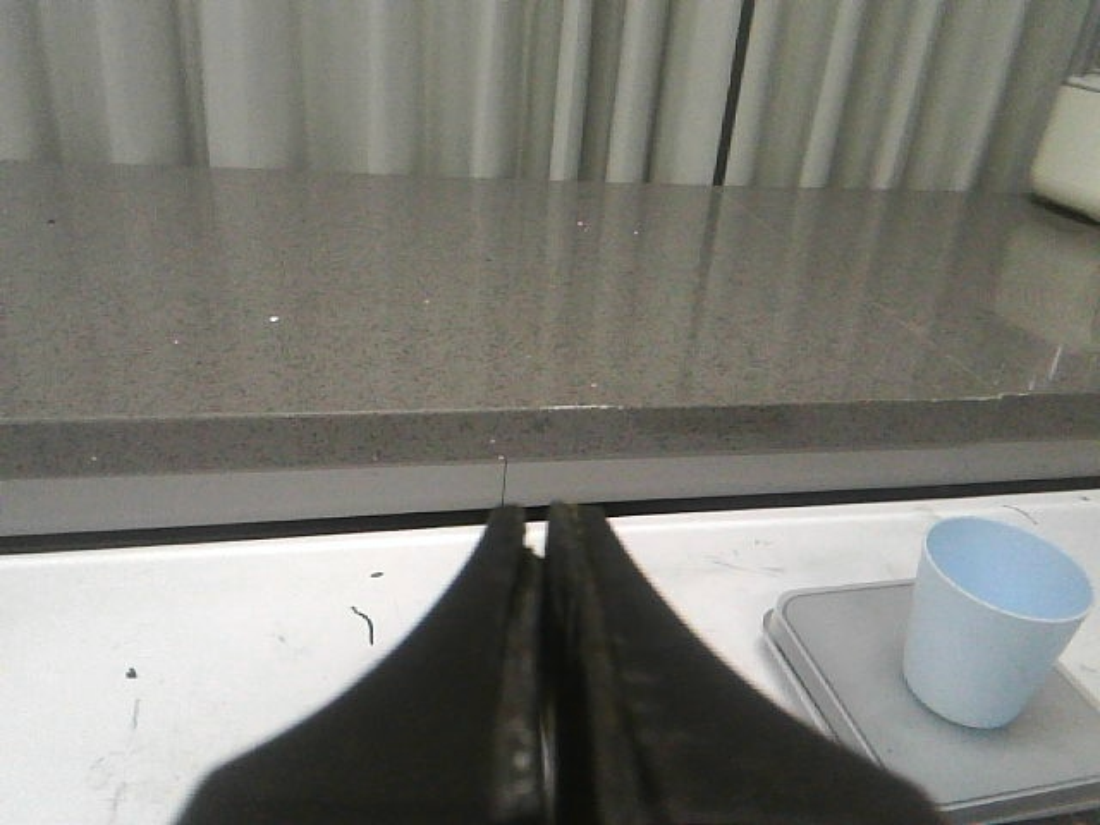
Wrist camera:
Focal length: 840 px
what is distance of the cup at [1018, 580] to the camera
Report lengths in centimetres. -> about 42.0 centimetres
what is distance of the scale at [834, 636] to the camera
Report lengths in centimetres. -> about 46.9 centimetres
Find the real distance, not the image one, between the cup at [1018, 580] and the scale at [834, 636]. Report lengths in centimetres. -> about 9.9 centimetres
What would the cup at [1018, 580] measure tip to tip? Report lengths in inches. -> about 3.9 inches
